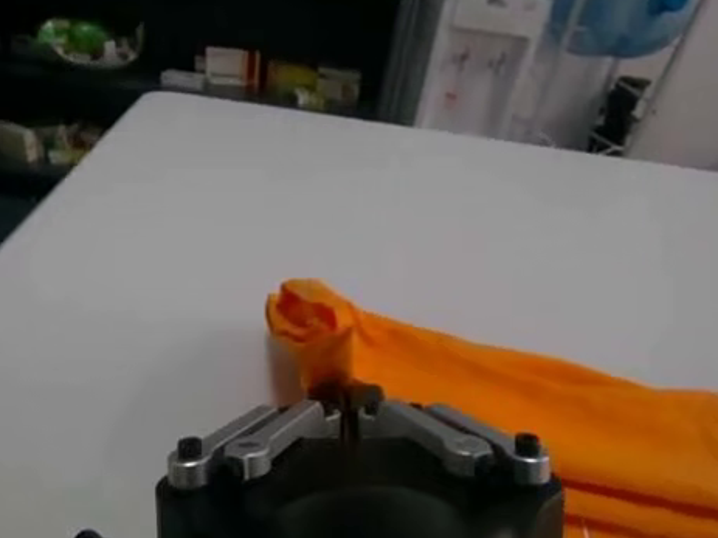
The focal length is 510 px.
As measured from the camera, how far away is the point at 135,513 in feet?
0.647

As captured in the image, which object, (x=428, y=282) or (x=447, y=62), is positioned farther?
(x=447, y=62)

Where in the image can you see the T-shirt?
[562,422]

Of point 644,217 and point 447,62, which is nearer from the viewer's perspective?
point 644,217

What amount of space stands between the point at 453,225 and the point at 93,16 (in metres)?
1.720

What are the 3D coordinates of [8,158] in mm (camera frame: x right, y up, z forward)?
(-1234, 387, 1684)

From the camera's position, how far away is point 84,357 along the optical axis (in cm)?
25.4

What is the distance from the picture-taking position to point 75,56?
1460 mm

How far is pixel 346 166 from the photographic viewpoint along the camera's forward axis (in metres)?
0.503

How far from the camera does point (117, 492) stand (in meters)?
0.202

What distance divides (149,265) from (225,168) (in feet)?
0.523

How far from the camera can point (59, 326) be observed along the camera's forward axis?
268mm

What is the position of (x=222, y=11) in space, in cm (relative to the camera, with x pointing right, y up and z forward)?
(-45.3, 84.8, 164.2)

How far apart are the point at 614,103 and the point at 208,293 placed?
1.927m

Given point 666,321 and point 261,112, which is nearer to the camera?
point 666,321

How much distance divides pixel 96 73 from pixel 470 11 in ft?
3.671

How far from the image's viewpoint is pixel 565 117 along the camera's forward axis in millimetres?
1994

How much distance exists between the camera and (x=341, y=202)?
0.442 metres
